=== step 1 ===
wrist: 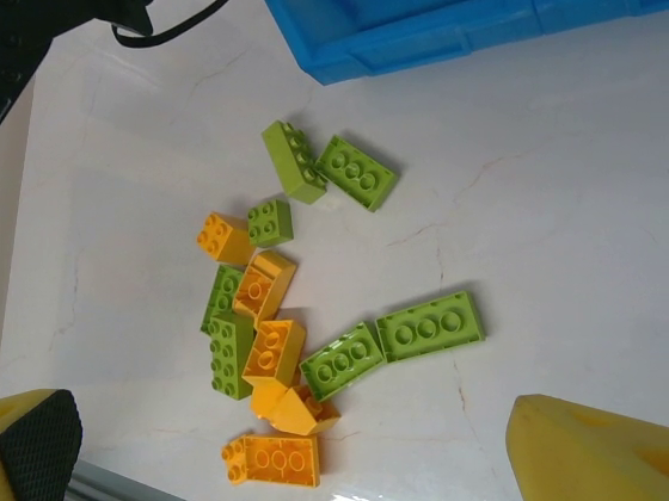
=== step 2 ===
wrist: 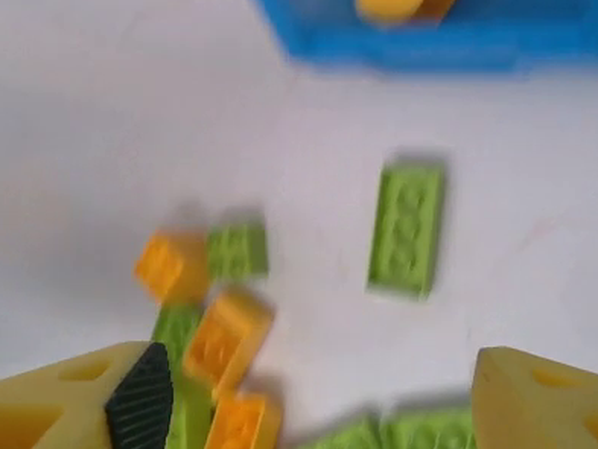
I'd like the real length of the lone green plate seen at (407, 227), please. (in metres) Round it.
About 0.07 m
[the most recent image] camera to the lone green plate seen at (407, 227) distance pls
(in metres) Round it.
About 0.31 m
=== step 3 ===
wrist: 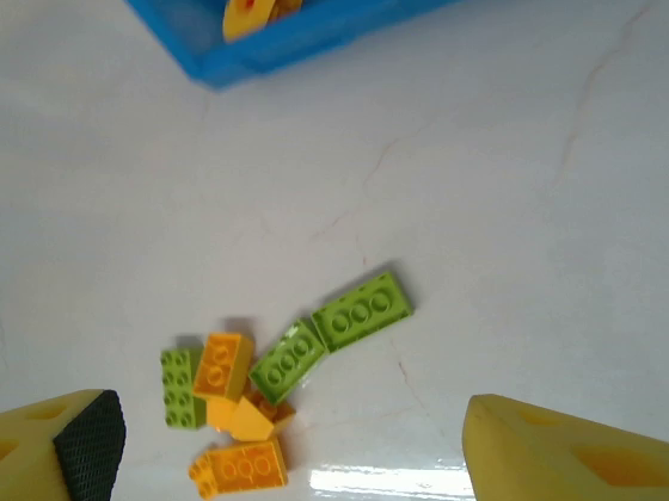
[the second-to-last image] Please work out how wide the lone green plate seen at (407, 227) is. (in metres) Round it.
About 0.04 m
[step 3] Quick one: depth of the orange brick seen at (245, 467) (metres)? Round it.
About 0.34 m
